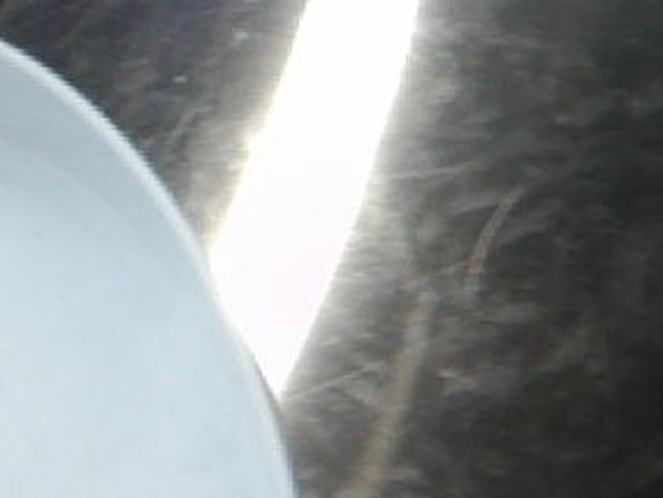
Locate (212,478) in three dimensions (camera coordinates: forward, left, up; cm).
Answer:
(12.9, 1.4, -2.6)

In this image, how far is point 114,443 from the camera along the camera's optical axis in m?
0.132

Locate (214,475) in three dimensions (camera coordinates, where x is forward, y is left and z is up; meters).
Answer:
(0.129, 0.013, -0.026)

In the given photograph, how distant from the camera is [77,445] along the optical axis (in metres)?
0.133

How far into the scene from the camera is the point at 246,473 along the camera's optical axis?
0.432 ft

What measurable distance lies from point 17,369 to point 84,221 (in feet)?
0.068

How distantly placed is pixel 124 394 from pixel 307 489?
102mm

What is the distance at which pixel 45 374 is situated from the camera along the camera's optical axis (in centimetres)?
13.6

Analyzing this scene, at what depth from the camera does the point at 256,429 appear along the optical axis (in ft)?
0.436

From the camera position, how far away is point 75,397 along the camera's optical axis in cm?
13.5

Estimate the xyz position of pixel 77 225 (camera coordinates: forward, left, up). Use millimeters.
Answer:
(144, 32, 3)

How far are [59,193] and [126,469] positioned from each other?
0.037 metres

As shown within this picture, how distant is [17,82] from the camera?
145 millimetres

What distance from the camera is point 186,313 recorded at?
0.142 metres

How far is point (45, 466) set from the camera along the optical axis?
5.27 inches
